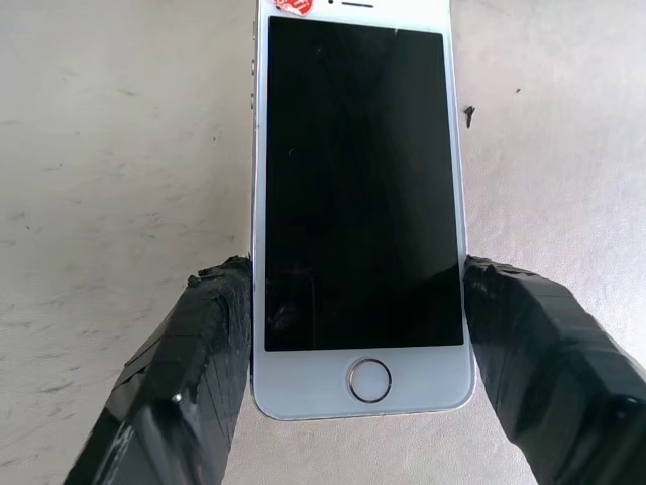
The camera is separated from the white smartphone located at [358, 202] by 0.099m.
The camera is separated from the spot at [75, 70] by 0.117m.
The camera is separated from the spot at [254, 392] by 0.090m.
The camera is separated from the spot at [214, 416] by 0.066m.
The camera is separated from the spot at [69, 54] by 0.117m.
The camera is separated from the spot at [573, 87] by 0.142m.
